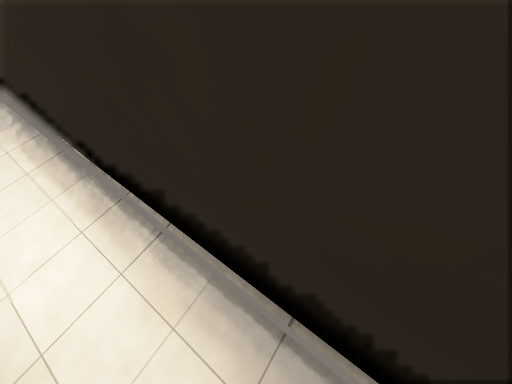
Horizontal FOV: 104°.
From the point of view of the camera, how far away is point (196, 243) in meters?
0.808

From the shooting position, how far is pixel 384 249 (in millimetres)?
87

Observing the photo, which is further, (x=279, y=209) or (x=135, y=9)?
(x=279, y=209)

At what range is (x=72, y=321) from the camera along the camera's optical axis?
0.687m

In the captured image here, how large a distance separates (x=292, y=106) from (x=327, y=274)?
0.136 m

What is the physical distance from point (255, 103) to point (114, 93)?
131 millimetres

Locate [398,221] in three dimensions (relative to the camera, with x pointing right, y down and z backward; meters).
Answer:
(0.050, 0.010, -0.070)

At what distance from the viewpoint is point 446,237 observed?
0.063 meters

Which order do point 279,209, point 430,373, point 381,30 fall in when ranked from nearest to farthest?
point 381,30
point 279,209
point 430,373

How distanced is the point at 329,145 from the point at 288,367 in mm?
741

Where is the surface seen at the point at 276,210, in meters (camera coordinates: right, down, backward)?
(0.013, 0.011, -0.124)

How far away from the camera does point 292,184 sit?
93 mm

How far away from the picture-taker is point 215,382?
576 mm

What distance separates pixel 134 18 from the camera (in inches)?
2.95

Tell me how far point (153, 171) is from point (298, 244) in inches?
8.48

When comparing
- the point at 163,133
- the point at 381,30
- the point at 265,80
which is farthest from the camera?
the point at 163,133

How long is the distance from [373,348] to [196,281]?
61.4 centimetres

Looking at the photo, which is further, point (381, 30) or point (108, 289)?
point (108, 289)

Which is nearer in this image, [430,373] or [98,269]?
[430,373]

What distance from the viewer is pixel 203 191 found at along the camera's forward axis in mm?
192

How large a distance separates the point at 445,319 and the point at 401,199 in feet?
0.281

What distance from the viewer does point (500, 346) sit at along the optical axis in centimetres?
8.8

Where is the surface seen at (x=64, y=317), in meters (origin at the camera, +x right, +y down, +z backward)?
(-0.663, 0.435, -0.695)
